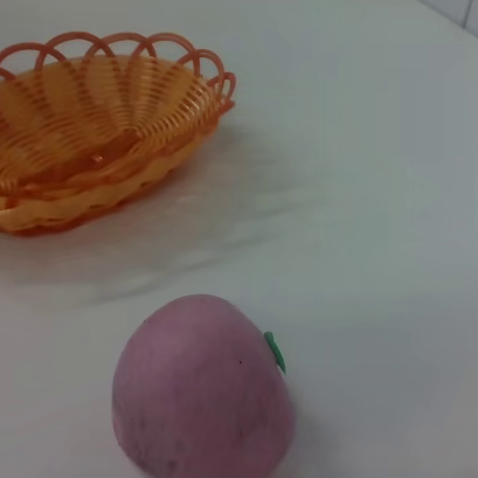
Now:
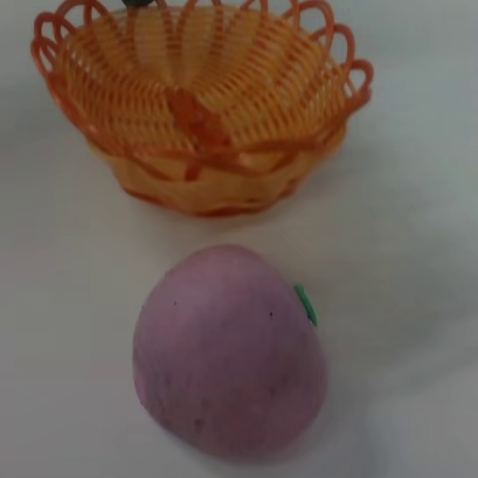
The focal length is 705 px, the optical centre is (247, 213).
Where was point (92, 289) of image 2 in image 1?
[76, 333]
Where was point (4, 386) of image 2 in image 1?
out of view
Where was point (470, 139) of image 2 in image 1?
[439, 189]
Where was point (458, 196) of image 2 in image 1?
[425, 245]
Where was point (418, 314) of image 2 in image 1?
[384, 360]
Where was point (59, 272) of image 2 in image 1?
[44, 317]
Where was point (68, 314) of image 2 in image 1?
[52, 358]
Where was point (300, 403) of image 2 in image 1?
[268, 446]
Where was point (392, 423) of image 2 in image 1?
[355, 465]
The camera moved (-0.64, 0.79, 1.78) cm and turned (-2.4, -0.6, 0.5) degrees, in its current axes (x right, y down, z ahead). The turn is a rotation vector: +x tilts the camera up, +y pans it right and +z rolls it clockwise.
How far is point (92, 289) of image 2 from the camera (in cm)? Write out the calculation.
Match in image 1: (76, 333)
Lens distortion: small
Without the rotation = (76, 333) rotated by (2.4, 0.6, -0.5) degrees = (86, 304)
Shift in y = 304 - 289 = 15 px
Pixels from centre = 304 - 213 = 91 px
Depth = (focal length * move down - pixels from centre * move ahead) / shift = (705 * 0.79 - 91 * 1.78) / 15 = (556.95 - 161.98) / 15 = 394.97 / 15 = 26.3 cm
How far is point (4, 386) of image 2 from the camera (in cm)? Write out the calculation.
Match in image 1: out of view, so can't triangulate
Depth ~ 23.6 cm
